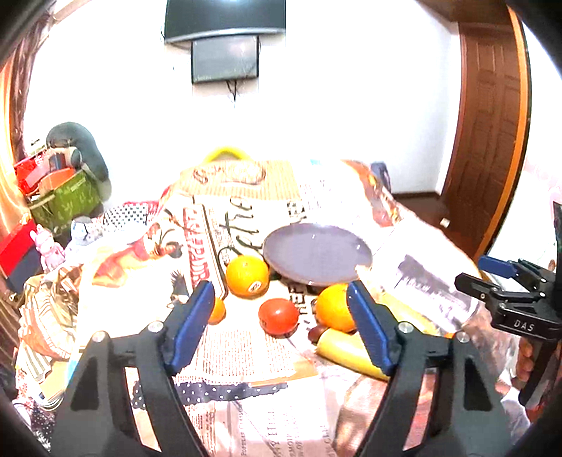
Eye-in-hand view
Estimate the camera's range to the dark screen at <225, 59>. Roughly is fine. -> It's 927 millimeters away.
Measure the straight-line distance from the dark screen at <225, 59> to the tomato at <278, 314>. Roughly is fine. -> Looks like 1291 millimeters.
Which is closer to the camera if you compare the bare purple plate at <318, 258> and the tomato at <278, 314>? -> The tomato is closer.
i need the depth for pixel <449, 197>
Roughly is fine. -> Somewhere near 1726 millimeters.
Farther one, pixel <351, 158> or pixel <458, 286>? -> Pixel <351, 158> is the farther one.
